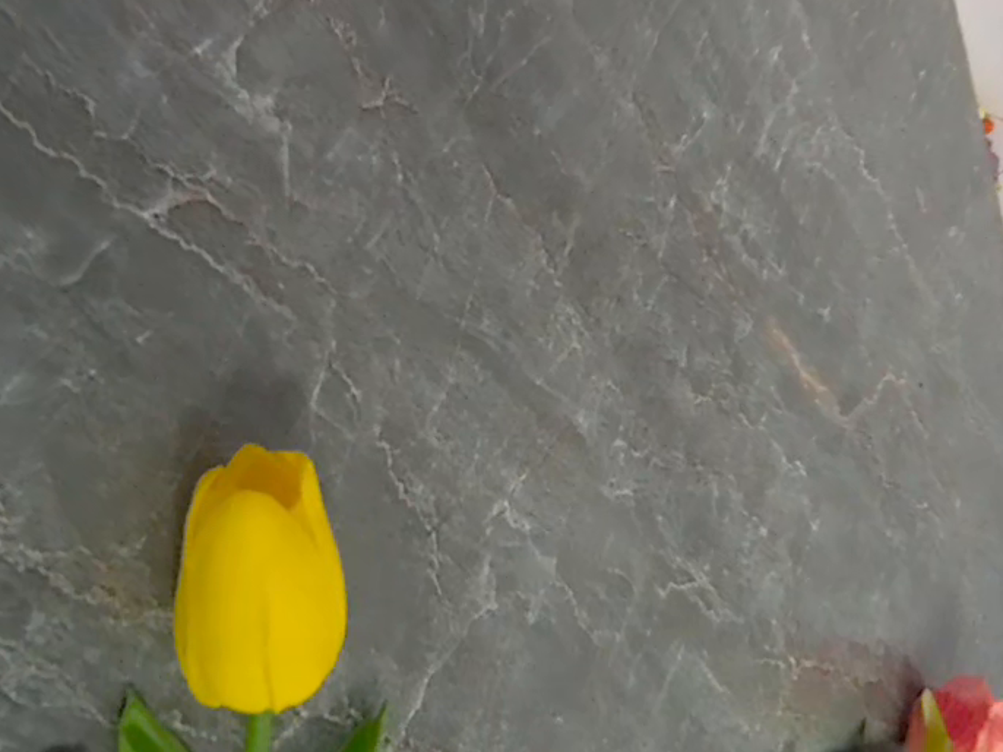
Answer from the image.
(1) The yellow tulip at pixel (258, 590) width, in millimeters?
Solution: About 31 millimeters, judging by the image.
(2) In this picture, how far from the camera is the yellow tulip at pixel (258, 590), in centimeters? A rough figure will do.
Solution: That's 18 centimeters.
